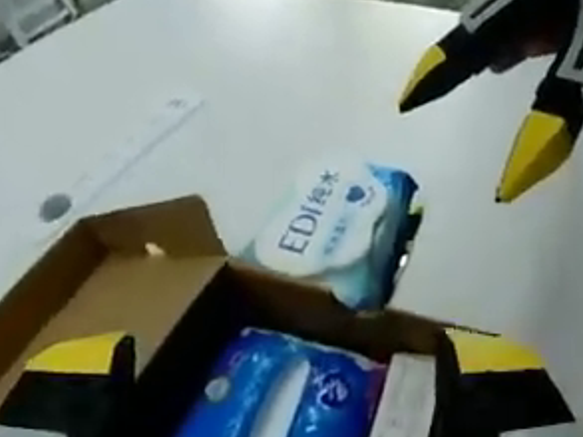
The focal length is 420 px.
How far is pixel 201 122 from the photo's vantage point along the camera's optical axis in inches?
19.32

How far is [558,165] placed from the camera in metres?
0.18

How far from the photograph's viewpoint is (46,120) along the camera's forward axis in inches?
20.94

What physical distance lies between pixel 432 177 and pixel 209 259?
0.24 m

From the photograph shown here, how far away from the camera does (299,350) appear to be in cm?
22.9

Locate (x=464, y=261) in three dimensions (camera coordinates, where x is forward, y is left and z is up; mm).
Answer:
(324, -140, -38)

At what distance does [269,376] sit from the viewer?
21.4 cm

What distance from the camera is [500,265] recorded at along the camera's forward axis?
31.6 centimetres

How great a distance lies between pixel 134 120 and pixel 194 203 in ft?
1.09

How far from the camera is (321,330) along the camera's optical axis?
0.23 m

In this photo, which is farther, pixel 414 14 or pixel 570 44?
pixel 414 14

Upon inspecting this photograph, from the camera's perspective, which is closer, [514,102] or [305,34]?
[514,102]

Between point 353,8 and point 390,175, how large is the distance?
0.56m

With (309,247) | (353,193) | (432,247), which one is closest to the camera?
(309,247)

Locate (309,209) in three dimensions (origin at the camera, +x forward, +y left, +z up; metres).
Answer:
(0.288, -0.012, 0.006)

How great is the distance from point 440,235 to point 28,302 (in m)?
0.33

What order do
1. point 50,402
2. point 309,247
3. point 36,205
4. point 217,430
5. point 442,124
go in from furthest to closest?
point 442,124 > point 36,205 > point 309,247 > point 217,430 > point 50,402

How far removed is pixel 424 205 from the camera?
0.37 metres

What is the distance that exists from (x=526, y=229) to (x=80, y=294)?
377mm

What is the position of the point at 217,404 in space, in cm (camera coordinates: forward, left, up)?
(20.6, 3.7, -9.9)

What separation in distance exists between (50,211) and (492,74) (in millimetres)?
589

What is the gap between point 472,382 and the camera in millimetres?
84

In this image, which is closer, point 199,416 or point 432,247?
point 199,416
